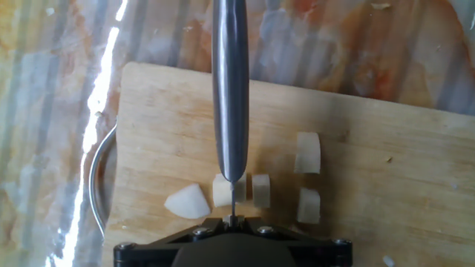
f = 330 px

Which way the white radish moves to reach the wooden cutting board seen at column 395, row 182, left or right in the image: right.
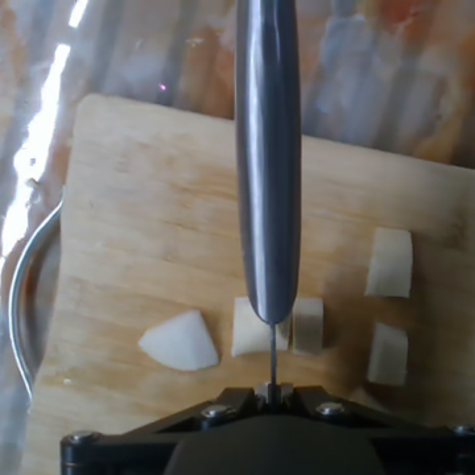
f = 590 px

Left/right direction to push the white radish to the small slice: left.
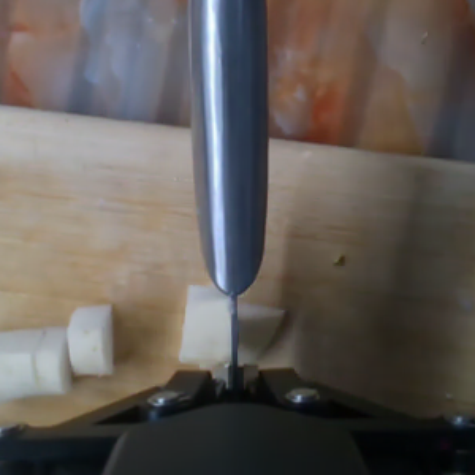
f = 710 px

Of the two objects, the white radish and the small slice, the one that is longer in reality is the white radish.
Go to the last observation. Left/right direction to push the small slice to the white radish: left.
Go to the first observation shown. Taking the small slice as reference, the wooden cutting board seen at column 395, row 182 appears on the right side in the photo.
